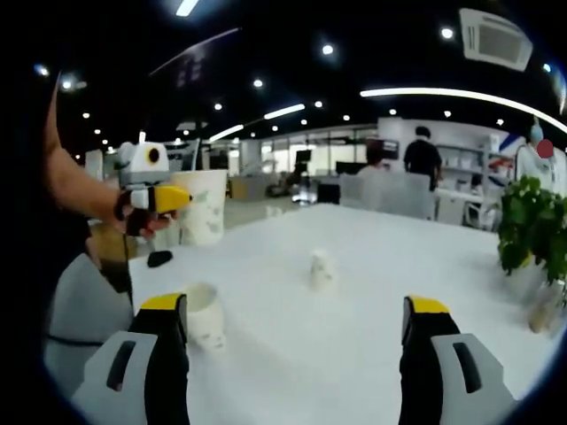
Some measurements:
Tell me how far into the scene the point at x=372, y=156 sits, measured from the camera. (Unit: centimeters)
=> 275.3
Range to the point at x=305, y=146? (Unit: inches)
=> 224.9
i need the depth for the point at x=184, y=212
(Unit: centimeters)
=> 17.7
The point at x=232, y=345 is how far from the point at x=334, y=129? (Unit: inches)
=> 242.3
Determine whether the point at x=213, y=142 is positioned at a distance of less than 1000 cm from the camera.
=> yes
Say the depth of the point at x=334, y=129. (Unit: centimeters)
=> 545.4
